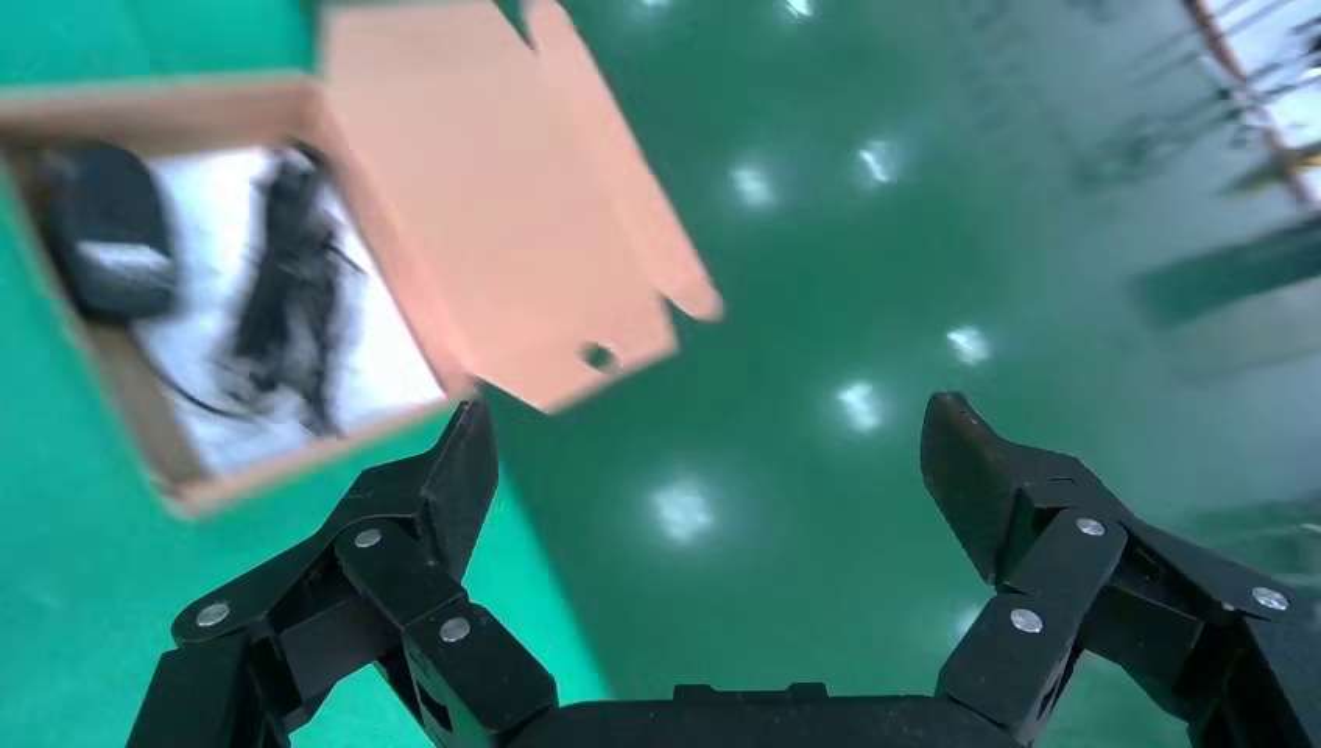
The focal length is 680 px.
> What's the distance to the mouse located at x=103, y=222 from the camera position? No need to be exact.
39 cm from the camera.
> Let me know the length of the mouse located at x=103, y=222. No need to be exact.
around 11 cm
